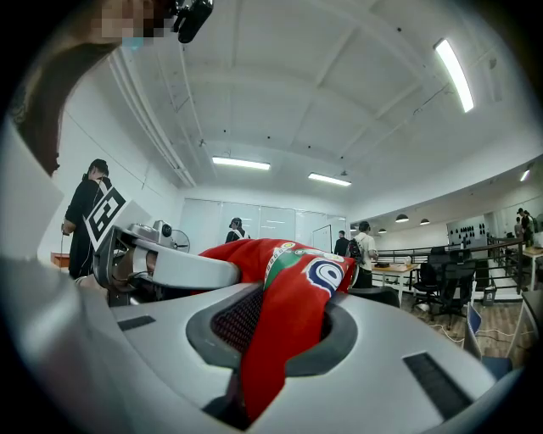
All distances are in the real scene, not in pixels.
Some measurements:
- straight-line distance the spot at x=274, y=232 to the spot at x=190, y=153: 3.5 metres
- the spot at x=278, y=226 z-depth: 3.9 metres
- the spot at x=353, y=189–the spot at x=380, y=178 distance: 1.2 metres
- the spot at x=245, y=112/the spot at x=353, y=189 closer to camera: The spot at x=245, y=112
